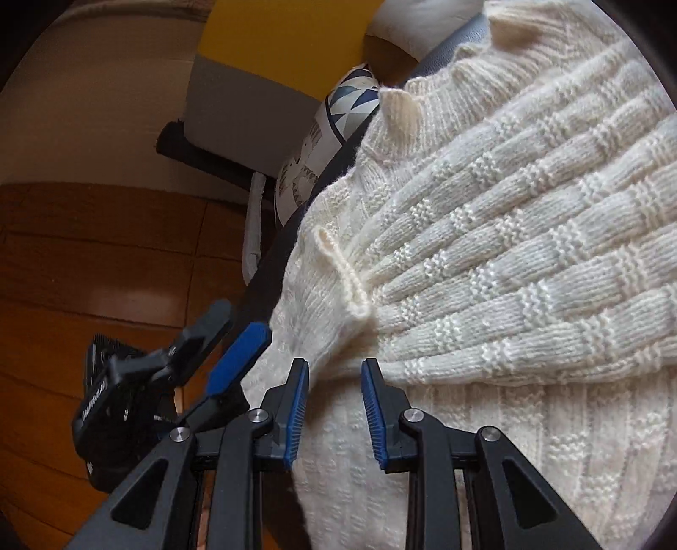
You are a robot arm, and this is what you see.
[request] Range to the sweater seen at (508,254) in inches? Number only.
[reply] 2.9
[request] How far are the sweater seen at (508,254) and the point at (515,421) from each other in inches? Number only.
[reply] 2.4
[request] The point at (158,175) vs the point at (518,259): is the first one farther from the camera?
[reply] Yes.
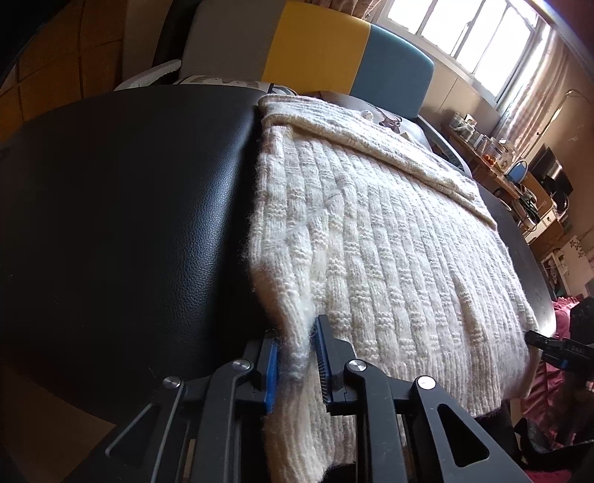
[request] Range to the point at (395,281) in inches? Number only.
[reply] 6.1
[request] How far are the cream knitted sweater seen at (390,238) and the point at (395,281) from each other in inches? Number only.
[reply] 1.6
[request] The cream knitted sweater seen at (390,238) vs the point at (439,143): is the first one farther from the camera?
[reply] No.
